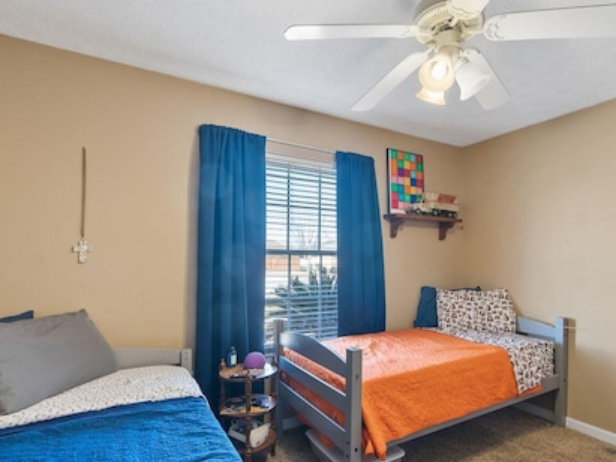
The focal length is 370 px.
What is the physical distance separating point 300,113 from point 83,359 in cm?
211

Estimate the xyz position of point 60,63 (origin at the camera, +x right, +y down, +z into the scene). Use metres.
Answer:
(-1.32, -0.90, 2.36)

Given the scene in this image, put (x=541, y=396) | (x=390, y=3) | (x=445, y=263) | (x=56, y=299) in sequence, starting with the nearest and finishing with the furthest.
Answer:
(x=390, y=3) → (x=56, y=299) → (x=541, y=396) → (x=445, y=263)

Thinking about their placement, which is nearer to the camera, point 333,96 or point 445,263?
point 333,96

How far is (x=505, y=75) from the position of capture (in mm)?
2224

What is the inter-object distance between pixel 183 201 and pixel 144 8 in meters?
1.04

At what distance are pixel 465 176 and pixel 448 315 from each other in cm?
145

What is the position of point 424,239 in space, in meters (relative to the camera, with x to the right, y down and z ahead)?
(1.13, 0.09, 3.40)

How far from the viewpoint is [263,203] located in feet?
8.85

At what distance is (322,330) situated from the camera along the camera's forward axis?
297 centimetres

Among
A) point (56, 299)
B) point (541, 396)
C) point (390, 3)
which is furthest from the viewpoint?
point (541, 396)

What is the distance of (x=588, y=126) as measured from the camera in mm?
2533

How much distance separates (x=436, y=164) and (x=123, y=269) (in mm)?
2755

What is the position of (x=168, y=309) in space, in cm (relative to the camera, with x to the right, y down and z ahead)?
(-85, 51, 246)

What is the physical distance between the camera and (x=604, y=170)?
2.40 m

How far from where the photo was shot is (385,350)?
2.37 m

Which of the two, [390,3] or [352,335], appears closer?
[390,3]

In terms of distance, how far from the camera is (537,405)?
2666mm

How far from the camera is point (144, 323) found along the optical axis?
2.40 m

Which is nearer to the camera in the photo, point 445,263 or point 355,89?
point 355,89

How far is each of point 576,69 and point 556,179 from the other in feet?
2.99

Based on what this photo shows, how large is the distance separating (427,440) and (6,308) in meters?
2.62

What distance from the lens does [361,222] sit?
9.95 feet
